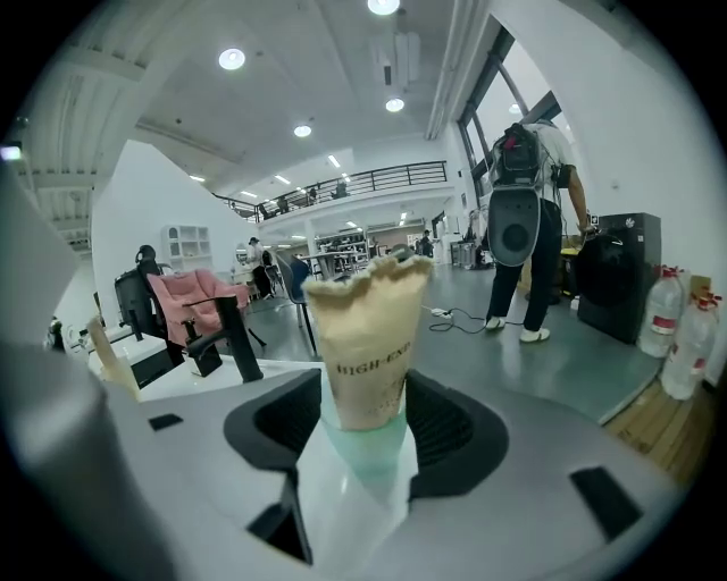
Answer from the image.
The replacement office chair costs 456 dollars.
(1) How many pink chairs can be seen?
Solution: One
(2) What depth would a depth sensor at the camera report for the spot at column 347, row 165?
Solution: 5.67 m
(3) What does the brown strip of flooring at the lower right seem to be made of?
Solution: Wood
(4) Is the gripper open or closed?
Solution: The gripper is open, with its jaws apart.
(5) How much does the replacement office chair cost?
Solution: 456 dollars
